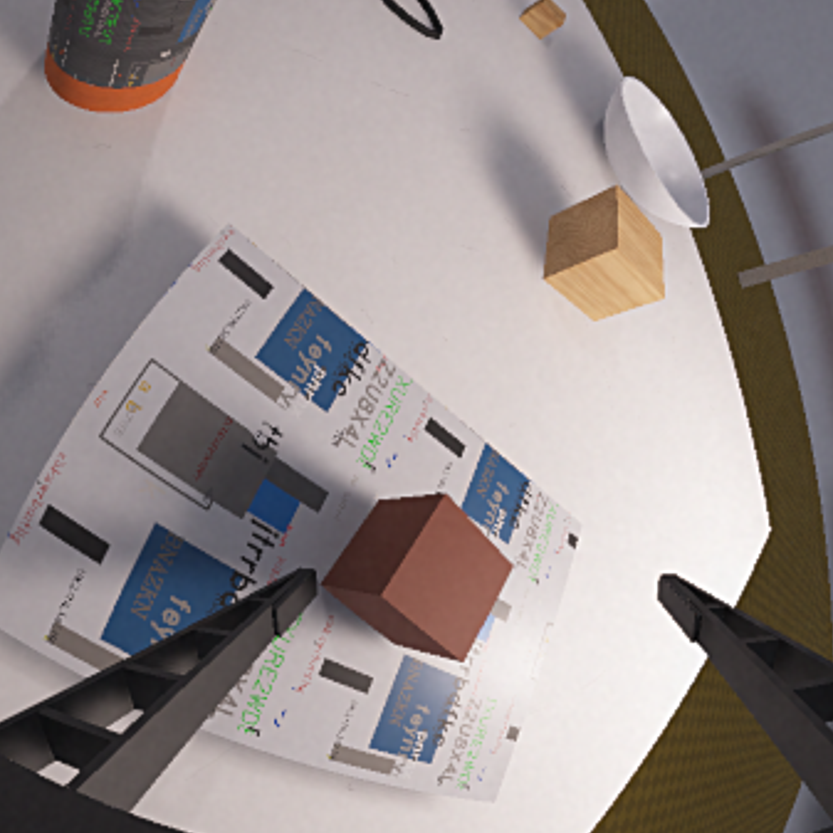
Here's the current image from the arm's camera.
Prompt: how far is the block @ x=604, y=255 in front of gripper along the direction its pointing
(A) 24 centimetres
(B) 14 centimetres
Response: B

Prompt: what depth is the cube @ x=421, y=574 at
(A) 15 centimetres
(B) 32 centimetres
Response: A

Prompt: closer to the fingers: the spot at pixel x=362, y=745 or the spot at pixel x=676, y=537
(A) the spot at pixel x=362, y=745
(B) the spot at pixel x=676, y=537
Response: A

